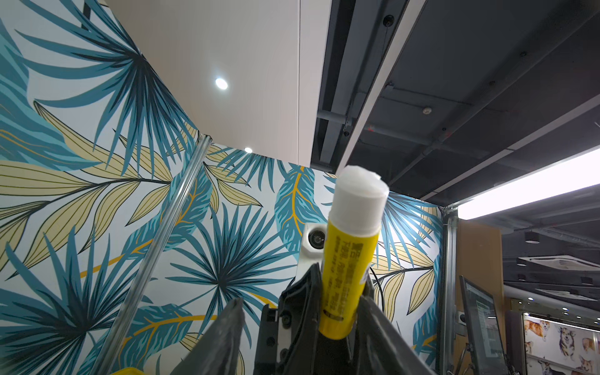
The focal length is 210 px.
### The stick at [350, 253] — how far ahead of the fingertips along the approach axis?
~0.9 centimetres

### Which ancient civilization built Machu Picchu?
Machu Picchu was built by the Inca.

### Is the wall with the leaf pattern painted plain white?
No, it is covered in large blue, teal and yellowish leaves.

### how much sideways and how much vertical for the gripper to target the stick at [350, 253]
right: 2.3 centimetres / up: 2.0 centimetres

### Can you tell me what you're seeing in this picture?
I see a yellow tube with a white cap, which looks like a glue stick, held up by my dark gripper in front of a wall decorated with tropical leaves, with ceiling lights overhead.

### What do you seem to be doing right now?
Holding up a glue stick

